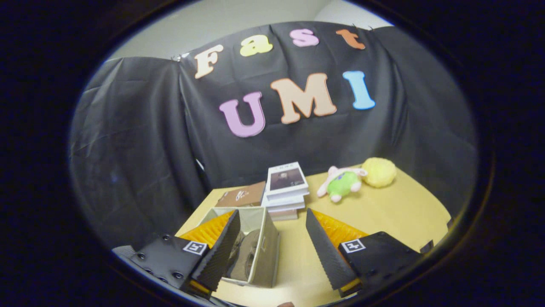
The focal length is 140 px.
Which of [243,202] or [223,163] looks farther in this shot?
[223,163]

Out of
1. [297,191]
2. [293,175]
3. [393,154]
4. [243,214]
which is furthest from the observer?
[393,154]

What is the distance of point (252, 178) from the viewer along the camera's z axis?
1.062m

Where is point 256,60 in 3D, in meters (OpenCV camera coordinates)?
(-0.143, -0.831, 0.777)

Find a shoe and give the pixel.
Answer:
[247, 251]

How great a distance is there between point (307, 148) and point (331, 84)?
544 mm

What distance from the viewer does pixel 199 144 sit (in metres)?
0.962

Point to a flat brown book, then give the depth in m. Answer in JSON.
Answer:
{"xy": [242, 195], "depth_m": 0.647}

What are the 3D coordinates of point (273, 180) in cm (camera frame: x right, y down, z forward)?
(-1.5, 11.6, 64.8)

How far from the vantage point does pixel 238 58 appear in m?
0.782

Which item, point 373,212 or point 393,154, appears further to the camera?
point 393,154

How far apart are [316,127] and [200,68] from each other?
115.7 centimetres

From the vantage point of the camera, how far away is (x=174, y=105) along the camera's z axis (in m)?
0.781

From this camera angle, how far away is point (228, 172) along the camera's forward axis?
106.0cm

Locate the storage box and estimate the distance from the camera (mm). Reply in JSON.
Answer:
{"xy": [266, 251], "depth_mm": 257}

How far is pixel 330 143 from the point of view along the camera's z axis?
89.8 cm

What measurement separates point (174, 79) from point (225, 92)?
1.758 ft

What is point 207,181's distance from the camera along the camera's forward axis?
1060 millimetres

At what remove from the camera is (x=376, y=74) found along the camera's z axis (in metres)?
0.637

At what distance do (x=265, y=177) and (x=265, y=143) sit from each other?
296mm

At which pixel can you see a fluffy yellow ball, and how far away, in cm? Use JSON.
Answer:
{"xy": [379, 172], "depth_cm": 50.4}
